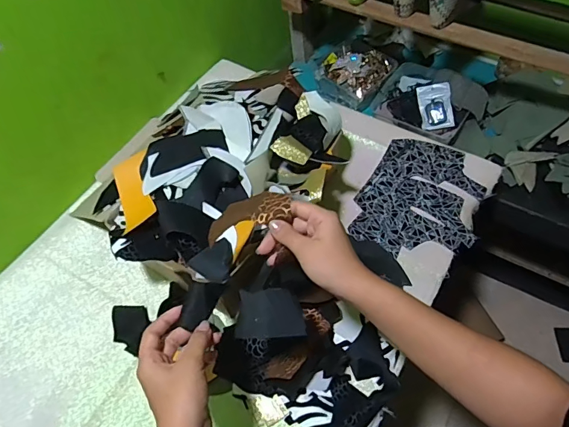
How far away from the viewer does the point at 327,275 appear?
0.400 metres

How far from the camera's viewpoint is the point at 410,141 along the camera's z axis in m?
0.730

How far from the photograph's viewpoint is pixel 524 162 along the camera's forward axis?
0.822 meters

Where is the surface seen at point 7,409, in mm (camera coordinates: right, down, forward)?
(-361, 259, 593)

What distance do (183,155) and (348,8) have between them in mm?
470

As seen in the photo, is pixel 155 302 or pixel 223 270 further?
pixel 155 302

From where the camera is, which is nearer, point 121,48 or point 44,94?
point 44,94

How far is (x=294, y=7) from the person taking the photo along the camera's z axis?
878mm

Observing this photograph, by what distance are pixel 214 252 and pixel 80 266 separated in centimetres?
27.6

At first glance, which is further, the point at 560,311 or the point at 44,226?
the point at 560,311

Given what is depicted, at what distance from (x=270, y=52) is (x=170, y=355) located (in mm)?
829

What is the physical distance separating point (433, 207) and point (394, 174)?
0.296ft

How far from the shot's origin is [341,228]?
40.5 centimetres

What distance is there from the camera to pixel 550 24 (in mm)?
883

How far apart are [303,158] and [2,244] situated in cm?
49.0

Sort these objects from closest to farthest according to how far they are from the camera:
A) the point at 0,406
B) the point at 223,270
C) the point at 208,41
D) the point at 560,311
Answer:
the point at 223,270
the point at 0,406
the point at 208,41
the point at 560,311

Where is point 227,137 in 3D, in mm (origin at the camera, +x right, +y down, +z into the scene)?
(-79, -111, 613)

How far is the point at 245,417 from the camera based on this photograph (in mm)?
547

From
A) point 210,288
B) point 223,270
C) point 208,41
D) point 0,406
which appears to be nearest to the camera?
point 210,288

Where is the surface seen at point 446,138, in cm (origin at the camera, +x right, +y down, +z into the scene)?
(34.3, -15.8, 84.6)

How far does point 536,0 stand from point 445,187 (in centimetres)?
52.9

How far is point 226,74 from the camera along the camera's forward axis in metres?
0.868

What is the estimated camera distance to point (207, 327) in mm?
436
